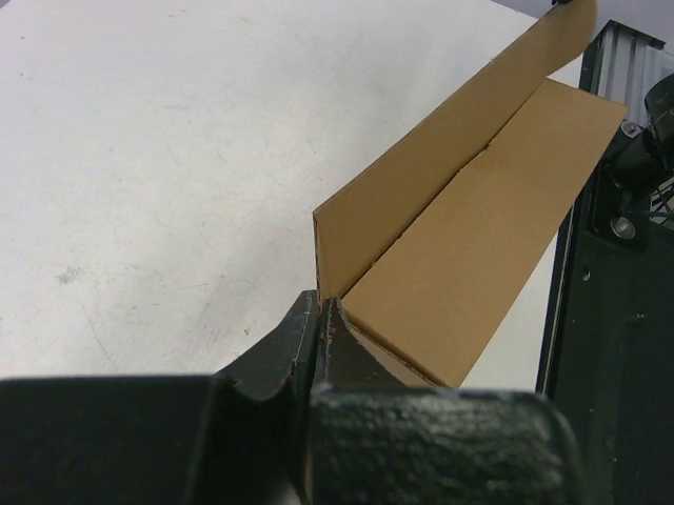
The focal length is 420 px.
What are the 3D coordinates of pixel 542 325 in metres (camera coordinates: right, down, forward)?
(0.210, 0.069, 0.416)

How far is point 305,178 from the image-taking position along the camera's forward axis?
1.455ft

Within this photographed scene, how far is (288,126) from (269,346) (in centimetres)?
41.0

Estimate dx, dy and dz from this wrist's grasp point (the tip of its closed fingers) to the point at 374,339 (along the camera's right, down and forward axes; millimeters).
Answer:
(22, 17, 24)

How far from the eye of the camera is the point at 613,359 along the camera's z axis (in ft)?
1.350

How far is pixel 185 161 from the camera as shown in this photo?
0.430 meters

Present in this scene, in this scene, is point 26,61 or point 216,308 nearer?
point 216,308

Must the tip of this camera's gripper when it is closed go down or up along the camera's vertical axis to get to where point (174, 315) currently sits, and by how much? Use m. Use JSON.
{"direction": "down", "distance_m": 0.034}

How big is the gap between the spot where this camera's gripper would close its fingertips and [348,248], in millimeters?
25

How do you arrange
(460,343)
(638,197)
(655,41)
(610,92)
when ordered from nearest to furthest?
1. (460,343)
2. (638,197)
3. (610,92)
4. (655,41)

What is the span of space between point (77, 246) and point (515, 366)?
16.76 inches

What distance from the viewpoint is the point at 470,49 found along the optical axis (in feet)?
1.857

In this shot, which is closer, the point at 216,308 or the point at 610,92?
the point at 216,308

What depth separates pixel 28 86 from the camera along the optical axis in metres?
0.438

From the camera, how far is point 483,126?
22.7 centimetres

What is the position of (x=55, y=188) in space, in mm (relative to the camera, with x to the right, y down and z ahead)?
(-270, -66, 396)

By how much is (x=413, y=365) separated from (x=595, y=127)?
20.9cm

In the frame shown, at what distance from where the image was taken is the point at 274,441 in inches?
2.01

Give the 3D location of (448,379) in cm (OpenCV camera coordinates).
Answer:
(4.5, 4.8, 16.3)

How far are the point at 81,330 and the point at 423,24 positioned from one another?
22.12 inches

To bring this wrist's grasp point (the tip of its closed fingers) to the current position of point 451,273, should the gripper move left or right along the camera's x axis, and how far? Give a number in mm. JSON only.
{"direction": "right", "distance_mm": 59}

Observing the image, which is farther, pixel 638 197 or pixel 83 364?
pixel 638 197

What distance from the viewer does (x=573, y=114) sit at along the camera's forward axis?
26.9 centimetres

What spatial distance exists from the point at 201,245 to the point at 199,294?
0.049 meters

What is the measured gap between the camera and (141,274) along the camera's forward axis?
377 millimetres

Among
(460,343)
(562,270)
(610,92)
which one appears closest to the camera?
(460,343)

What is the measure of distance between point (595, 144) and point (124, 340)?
382 millimetres
